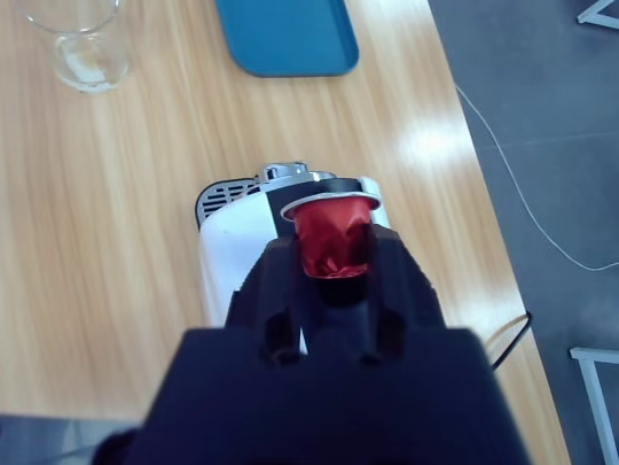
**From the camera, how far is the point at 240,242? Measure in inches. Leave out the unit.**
6.2

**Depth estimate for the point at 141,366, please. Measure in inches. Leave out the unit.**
12.1

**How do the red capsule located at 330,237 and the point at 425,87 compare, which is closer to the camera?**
red capsule located at 330,237

